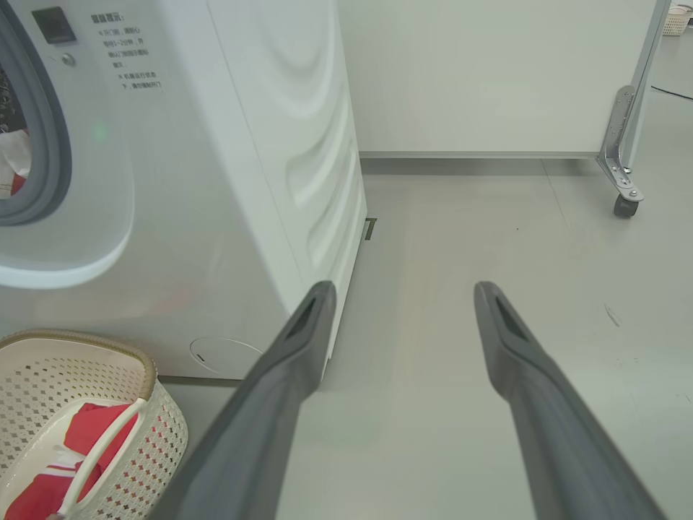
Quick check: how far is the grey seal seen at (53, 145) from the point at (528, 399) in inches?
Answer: 15.1 inches
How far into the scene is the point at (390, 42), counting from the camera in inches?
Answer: 28.1 inches
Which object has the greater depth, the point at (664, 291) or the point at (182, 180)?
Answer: the point at (664, 291)
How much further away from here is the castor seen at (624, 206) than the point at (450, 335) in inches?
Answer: 5.4 inches
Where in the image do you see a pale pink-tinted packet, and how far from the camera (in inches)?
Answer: pale pink-tinted packet not found
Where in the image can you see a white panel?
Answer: (492, 72)
